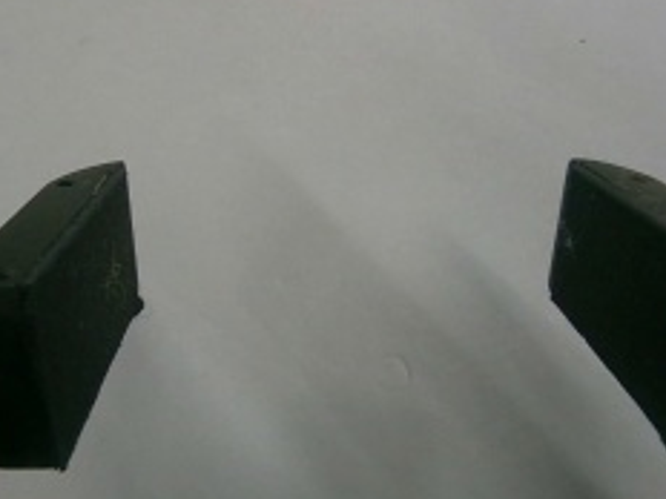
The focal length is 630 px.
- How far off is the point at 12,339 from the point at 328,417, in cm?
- About 6.9 cm, straight-line.
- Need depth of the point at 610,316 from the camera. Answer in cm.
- That's 8.9 cm.
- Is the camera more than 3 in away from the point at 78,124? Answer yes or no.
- Yes.
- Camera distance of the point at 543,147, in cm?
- It's 13.9 cm away.
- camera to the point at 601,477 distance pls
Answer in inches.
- It's 4.4 in away.
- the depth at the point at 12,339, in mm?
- Depth: 66 mm.
